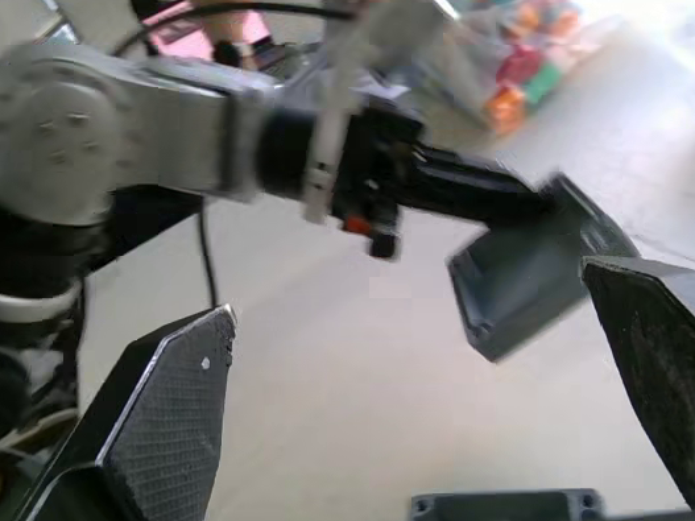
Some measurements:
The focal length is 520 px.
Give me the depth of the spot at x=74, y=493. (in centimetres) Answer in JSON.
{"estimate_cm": 6.1}
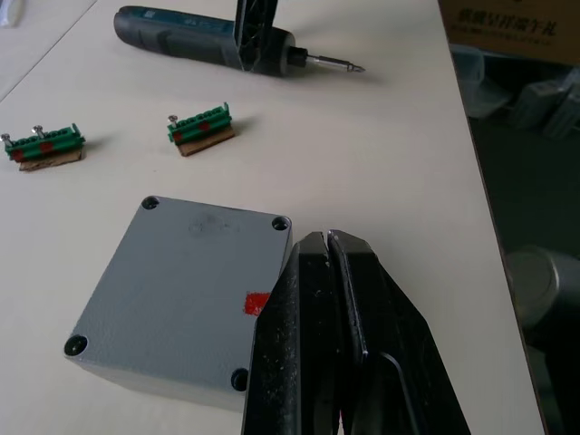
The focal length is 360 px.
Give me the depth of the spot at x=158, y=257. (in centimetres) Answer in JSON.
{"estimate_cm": 14.9}
